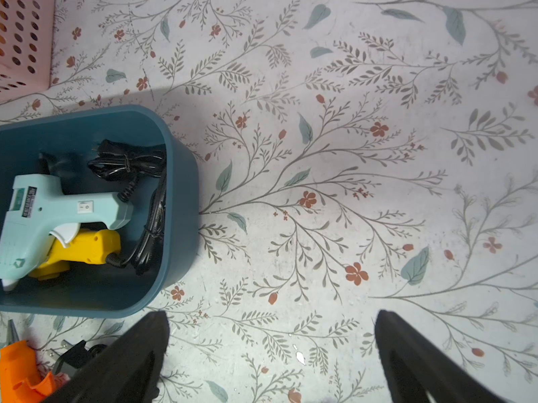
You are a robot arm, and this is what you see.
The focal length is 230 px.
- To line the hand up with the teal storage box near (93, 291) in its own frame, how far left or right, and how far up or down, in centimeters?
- Left 17.7cm / down 8.9cm
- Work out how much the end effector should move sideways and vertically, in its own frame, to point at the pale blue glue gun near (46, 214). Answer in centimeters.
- Left 22.2cm / down 2.5cm
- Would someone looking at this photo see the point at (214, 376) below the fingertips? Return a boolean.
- True
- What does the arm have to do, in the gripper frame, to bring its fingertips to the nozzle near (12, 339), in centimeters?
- Left 31.7cm / down 18.0cm / forward 10.9cm
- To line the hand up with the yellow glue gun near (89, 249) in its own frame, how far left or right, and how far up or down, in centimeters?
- Left 18.7cm / down 5.9cm
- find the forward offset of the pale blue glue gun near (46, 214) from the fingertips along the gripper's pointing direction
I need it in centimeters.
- 12.5cm
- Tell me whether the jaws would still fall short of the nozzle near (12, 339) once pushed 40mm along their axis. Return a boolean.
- True
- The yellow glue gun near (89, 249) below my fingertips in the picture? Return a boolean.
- False
